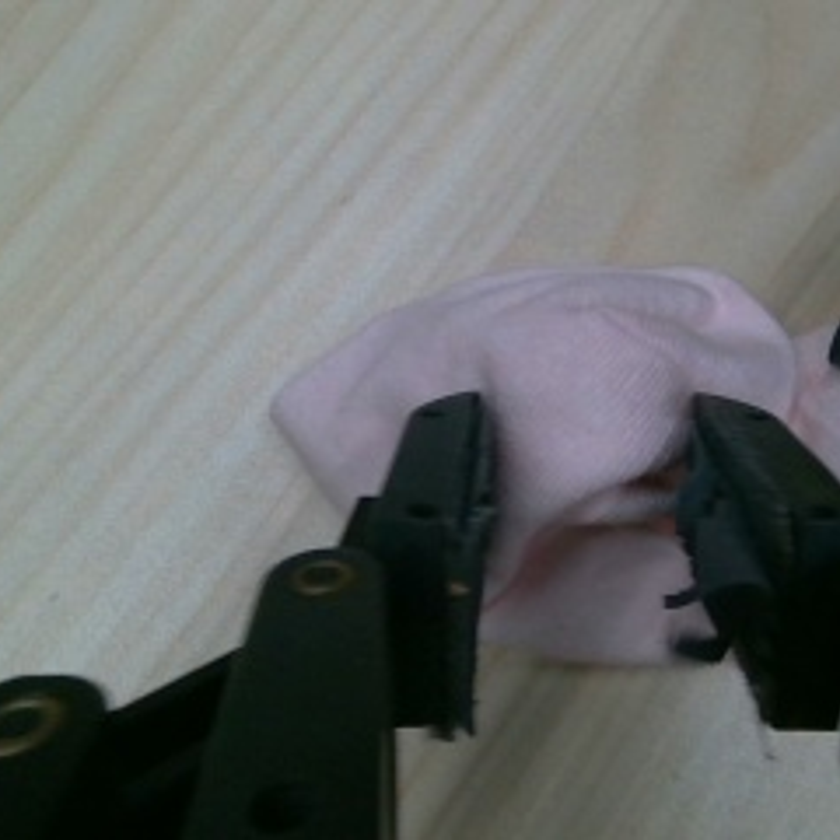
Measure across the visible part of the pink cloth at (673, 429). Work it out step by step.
Actual size ≈ 5.6 cm
Edges: (673, 271), (673, 638)
Apparent size = 638 − 271 = 367 px
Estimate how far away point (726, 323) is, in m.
0.109
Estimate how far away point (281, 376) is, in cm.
13.0
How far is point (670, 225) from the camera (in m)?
0.138
